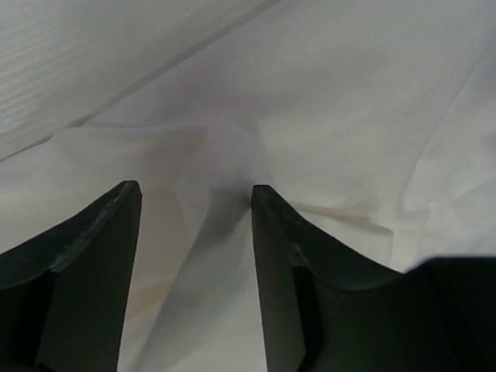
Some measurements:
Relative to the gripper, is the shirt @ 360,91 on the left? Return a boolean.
false
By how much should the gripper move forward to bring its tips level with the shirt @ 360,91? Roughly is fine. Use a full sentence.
Measured along the approach axis, the fingertips are short of the shirt @ 360,91 by 0.06 m.
